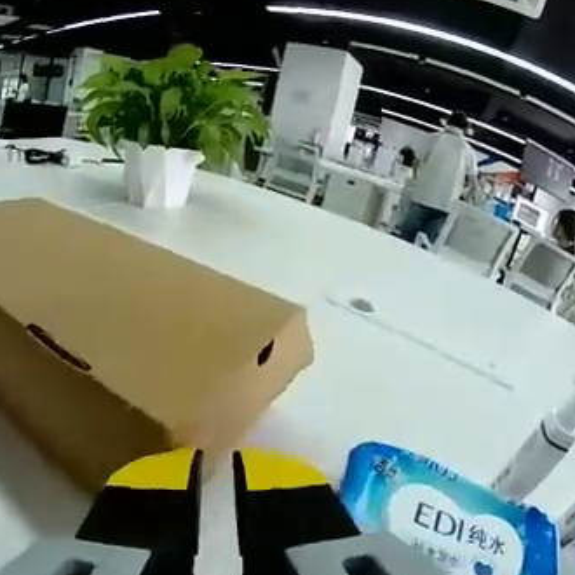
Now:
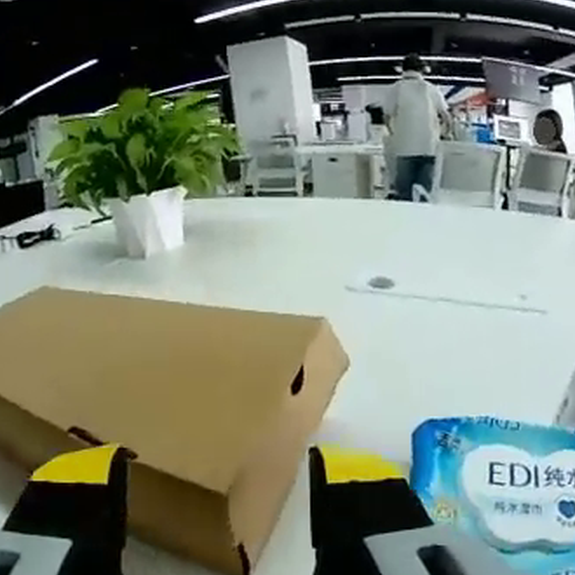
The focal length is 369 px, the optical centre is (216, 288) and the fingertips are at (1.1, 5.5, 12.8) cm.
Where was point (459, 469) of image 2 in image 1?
[387, 498]
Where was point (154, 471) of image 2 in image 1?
[102, 388]
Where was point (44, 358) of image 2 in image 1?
[18, 256]
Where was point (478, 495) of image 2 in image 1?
[400, 529]
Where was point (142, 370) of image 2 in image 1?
[111, 294]
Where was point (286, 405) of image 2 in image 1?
[249, 371]
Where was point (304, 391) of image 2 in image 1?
[267, 366]
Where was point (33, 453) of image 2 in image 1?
out of view
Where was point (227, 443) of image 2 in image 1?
[184, 386]
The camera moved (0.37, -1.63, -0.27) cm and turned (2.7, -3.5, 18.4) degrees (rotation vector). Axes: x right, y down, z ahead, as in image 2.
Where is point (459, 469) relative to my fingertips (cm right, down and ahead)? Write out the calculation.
Same point in image 1: (387, 498)
Lens distortion: too large to triangulate
Estimated depth: about 16.0 cm
Right of the camera: about 14.0 cm
Down from the camera: about 10.5 cm
Offset = (right, down, depth) - fingertips = (14.0, 10.5, 16.0) - (1.1, 5.5, 12.8) = (12.9, 5.0, 3.2) cm
Would closing now pinch that exact spot? no
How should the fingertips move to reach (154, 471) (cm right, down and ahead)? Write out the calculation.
Same point in image 1: (102, 388)
Lens distortion: too large to triangulate
Estimated depth: about 13.6 cm
Right of the camera: about -2.6 cm
Down from the camera: about 7.5 cm
Offset = (right, down, depth) - fingertips = (-2.6, 7.5, 13.6) - (1.1, 5.5, 12.8) = (-3.7, 2.0, 0.8) cm
Would closing now pinch that exact spot? no
